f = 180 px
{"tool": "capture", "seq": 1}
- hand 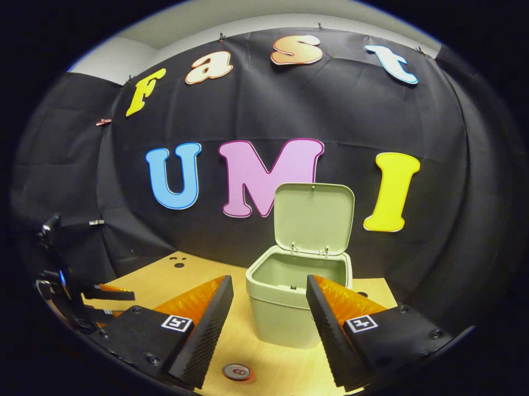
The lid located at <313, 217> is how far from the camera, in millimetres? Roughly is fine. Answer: 400
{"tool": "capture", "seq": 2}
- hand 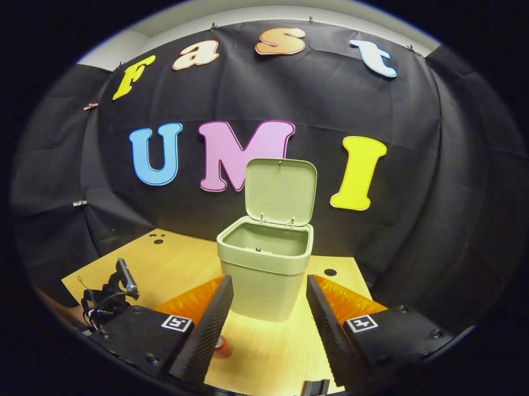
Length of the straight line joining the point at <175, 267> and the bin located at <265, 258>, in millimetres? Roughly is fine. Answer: 490
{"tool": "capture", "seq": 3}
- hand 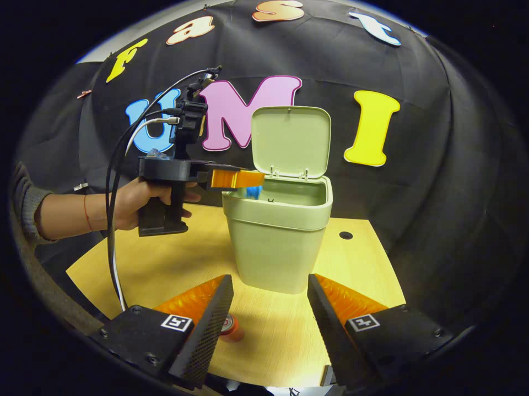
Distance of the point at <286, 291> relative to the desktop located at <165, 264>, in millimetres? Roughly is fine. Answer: 369
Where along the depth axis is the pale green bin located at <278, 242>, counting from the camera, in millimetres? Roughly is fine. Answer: 296
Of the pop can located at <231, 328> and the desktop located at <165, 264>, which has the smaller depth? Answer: pop can
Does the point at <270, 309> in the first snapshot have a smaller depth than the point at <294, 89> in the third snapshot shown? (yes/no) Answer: yes
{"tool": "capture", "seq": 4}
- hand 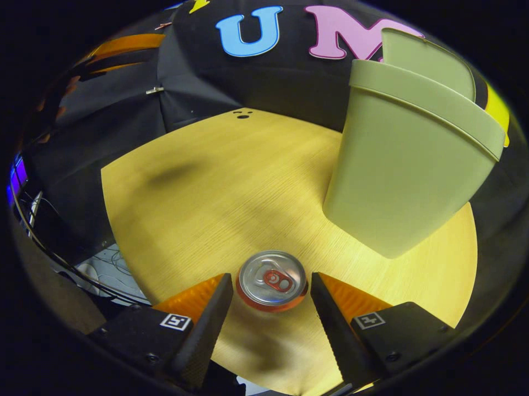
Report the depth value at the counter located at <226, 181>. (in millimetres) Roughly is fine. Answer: 362
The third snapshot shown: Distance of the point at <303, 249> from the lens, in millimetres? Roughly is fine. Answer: 286
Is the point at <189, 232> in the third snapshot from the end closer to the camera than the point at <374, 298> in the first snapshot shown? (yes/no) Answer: no
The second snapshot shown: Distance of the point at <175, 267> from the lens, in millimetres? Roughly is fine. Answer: 583
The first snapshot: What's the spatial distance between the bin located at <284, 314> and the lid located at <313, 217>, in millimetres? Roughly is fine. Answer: 249
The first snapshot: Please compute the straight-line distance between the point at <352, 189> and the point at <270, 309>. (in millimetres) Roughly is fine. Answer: 431
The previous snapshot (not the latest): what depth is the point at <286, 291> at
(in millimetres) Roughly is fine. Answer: 366
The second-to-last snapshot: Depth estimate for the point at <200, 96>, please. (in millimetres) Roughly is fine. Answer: 485
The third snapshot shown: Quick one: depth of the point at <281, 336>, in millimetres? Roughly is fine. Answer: 255
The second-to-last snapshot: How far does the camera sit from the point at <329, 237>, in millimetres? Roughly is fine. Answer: 577
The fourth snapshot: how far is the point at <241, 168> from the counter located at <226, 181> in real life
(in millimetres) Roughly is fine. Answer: 58
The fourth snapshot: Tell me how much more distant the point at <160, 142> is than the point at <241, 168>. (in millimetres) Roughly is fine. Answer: 129
